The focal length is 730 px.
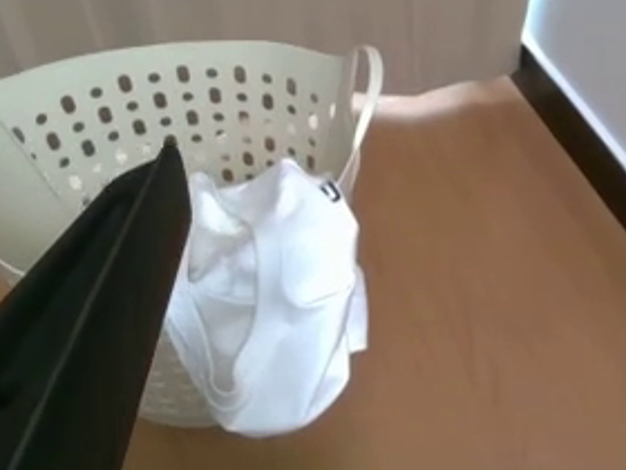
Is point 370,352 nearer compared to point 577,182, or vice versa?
point 370,352

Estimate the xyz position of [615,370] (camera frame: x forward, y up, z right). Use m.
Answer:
(0.913, -0.176, 0.393)

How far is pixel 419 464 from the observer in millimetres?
860

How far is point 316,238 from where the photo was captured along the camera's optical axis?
636 millimetres

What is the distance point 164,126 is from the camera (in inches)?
37.72

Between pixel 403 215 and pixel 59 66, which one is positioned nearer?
pixel 59 66

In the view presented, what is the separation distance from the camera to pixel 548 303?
38.97 inches

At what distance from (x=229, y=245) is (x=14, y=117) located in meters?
0.348

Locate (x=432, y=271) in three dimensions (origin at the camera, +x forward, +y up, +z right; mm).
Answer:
(1040, -53, 174)

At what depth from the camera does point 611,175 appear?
1.078 metres

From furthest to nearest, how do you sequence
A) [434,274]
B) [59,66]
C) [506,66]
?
[506,66] > [434,274] > [59,66]

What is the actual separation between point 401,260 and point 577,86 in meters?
0.406

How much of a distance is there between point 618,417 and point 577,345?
109 millimetres

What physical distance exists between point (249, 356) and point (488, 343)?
0.435 metres

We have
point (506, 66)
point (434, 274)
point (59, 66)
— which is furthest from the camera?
point (506, 66)

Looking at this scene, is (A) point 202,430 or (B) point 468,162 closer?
(A) point 202,430

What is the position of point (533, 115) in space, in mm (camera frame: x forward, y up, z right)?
(1246, 210, 389)

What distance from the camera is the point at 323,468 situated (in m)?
0.868

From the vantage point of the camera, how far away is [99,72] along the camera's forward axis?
0.889 metres

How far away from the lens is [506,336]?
96.0cm

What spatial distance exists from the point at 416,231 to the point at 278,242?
488mm

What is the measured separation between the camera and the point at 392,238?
108.4cm

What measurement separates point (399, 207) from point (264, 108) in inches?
11.40
